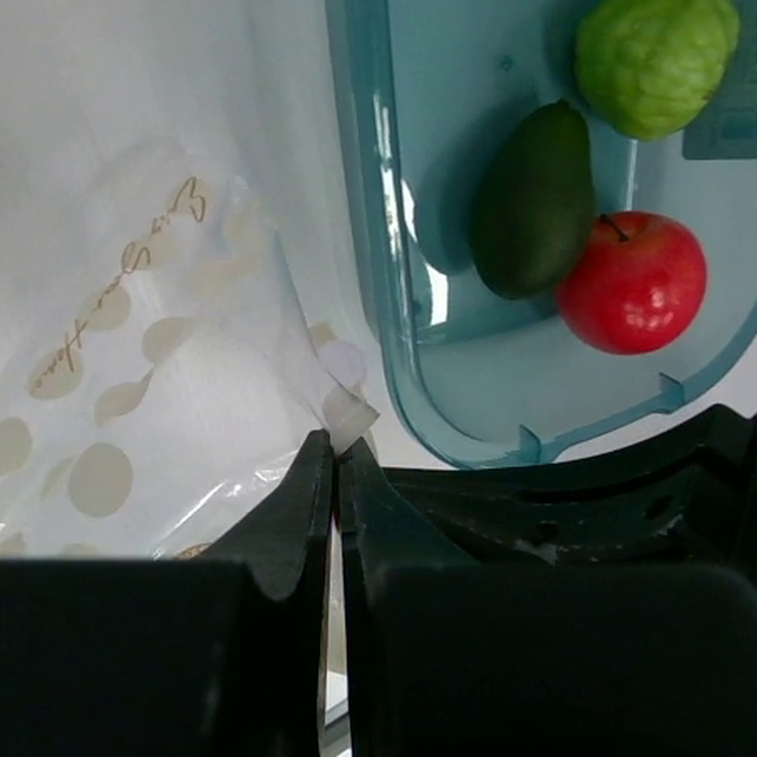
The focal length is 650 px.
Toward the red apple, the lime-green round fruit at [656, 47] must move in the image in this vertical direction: down.
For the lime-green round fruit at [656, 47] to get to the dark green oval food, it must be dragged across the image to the left.
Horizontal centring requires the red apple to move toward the left.
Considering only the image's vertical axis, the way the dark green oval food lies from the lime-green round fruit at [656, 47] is down.
